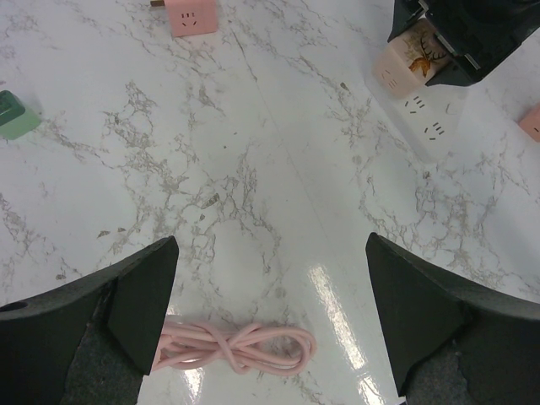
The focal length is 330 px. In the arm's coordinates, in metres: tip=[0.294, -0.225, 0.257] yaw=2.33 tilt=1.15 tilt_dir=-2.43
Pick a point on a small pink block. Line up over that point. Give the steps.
Small pink block: pixel (191, 17)
Where the gripper would land: (250, 276)
Error right in the picture ≈ -0.080 m
Error up in the picture ≈ 0.313 m
Picture right, in the arm's axes = (cos(yaw), sin(yaw)) = (cos(2.33), sin(2.33)) = (-0.688, 0.725)
Picture up, in the arm's axes = (-sin(yaw), cos(yaw)) = (-0.725, -0.688)
Move = error right · picture right + error up · picture up = -0.080 · (-0.688, 0.725) + 0.313 · (-0.725, -0.688) = (-0.172, -0.273) m
Goal = tip + move = (0.294, -0.225) + (-0.172, -0.273) = (0.122, -0.498) m
Length of the move = √((-0.172)² + (-0.273)²) = 0.323 m
Lined up to begin with (within 0.02 m)? 0.323 ≥ 0.02, so no
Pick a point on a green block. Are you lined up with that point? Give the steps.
Green block: pixel (19, 120)
Where the gripper would land: (250, 276)
Error right in the picture ≈ -0.261 m
Error up in the picture ≈ 0.166 m
Picture right, in the arm's axes = (cos(yaw), sin(yaw)) = (cos(2.33), sin(2.33)) = (-0.688, 0.725)
Picture up, in the arm's axes = (-sin(yaw), cos(yaw)) = (-0.725, -0.688)
Move = error right · picture right + error up · picture up = -0.261 · (-0.688, 0.725) + 0.166 · (-0.725, -0.688) = (0.059, -0.303) m
Goal = tip + move = (0.294, -0.225) + (0.059, -0.303) = (0.353, -0.528) m
Length of the move = √(0.059² + (-0.303)²) = 0.309 m
Lined up (within 0.02 m)? 0.309 ≥ 0.02, so no
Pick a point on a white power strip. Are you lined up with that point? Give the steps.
White power strip: pixel (426, 117)
Where the gripper would land: (250, 276)
Error right in the picture ≈ 0.218 m
Error up in the picture ≈ 0.195 m
Picture right, in the arm's axes = (cos(yaw), sin(yaw)) = (cos(2.33), sin(2.33)) = (-0.688, 0.725)
Picture up, in the arm's axes = (-sin(yaw), cos(yaw)) = (-0.725, -0.688)
Move = error right · picture right + error up · picture up = 0.218 · (-0.688, 0.725) + 0.195 · (-0.725, -0.688) = (-0.291, 0.024) m
Goal = tip + move = (0.294, -0.225) + (-0.291, 0.024) = (0.003, -0.201) m
Length of the move = √((-0.291)² + 0.024²) = 0.292 m
Lined up (within 0.02 m)? 0.292 ≥ 0.02, so no
